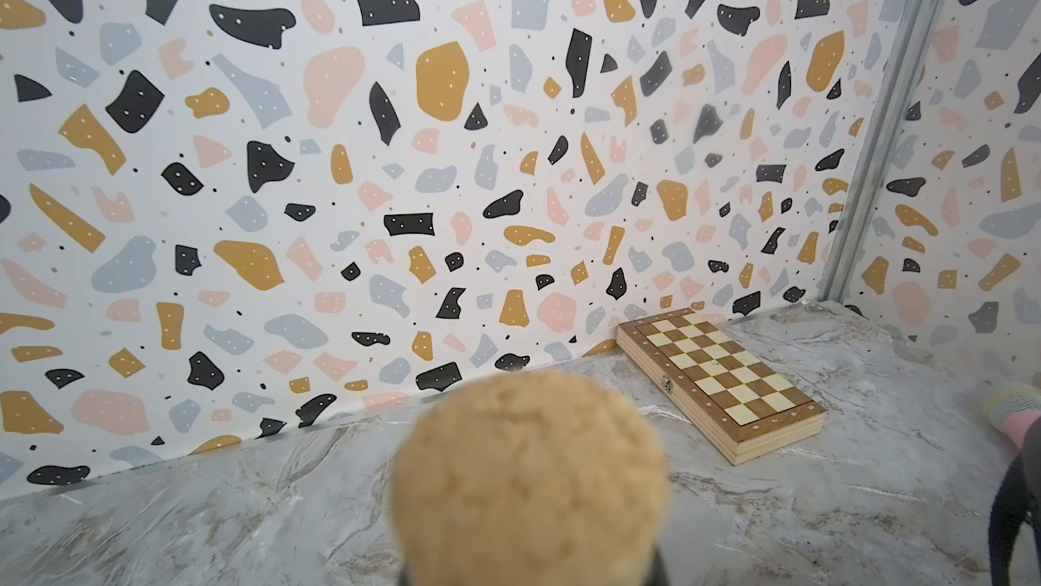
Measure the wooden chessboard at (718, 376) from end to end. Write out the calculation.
Actual size ~ 23.3 cm
Endpoints: (657, 315), (786, 445)
Size in the image = sqrt((786 - 657)**2 + (445 - 315)**2) = 183 px
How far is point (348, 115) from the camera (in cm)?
44.3
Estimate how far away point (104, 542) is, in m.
0.413
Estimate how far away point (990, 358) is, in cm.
62.2
